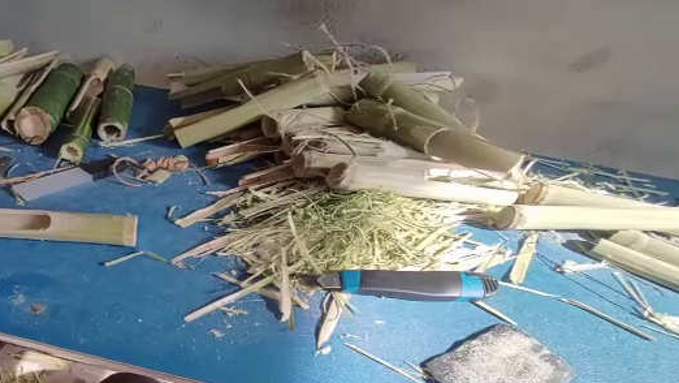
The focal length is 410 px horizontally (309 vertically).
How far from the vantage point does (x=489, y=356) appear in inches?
13.61

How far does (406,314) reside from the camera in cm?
37.3

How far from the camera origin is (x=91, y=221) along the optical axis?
12.64 inches

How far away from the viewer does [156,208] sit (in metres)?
0.410

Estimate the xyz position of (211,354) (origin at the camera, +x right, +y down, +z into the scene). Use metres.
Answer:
(-0.084, 0.148, 0.262)

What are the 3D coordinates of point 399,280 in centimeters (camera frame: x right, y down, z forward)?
(5.4, 10.1, 38.5)

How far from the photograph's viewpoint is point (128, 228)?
0.330 meters

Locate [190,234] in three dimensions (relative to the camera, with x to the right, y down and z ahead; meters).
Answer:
(-0.137, 0.046, 0.383)

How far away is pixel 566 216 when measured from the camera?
22.00 inches

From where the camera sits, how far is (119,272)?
31.0 centimetres

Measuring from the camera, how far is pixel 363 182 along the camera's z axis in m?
0.472

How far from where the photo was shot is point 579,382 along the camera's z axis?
1.178 ft
